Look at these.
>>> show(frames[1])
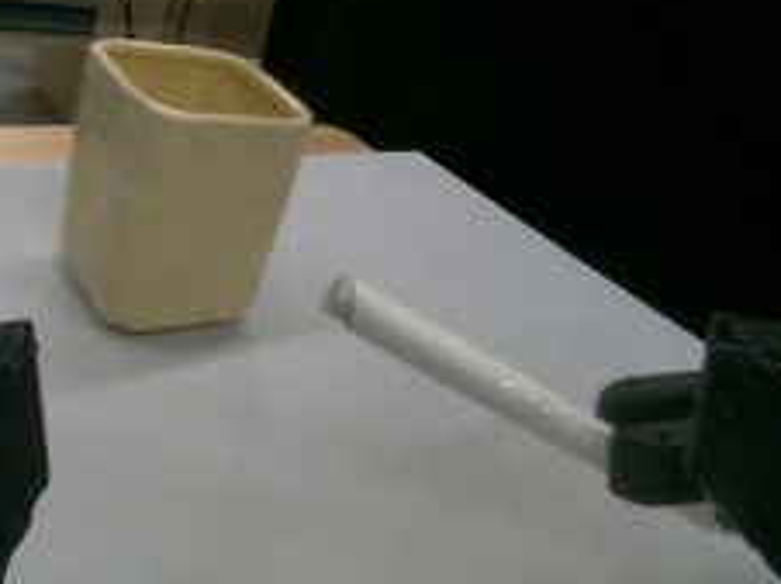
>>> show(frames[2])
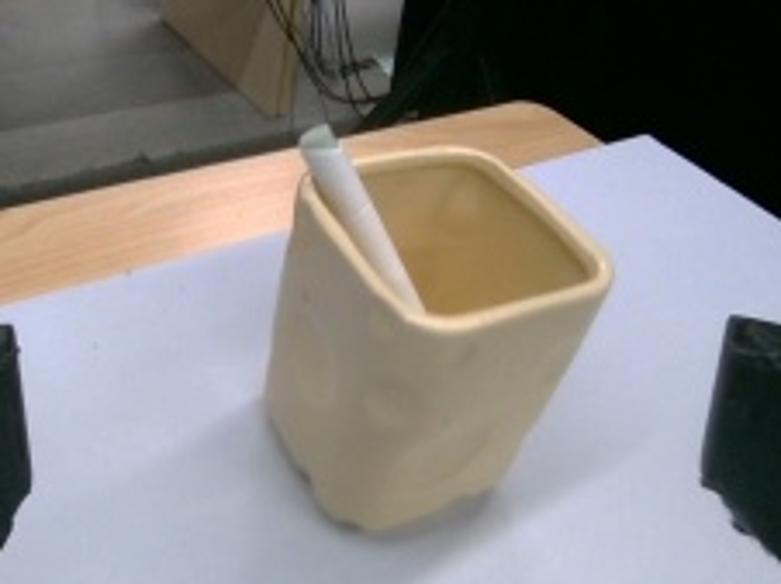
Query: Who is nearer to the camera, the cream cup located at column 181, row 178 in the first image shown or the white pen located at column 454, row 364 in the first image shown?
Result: white pen
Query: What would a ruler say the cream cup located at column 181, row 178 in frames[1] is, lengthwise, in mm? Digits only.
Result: 135
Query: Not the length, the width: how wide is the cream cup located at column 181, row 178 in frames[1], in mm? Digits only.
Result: 95
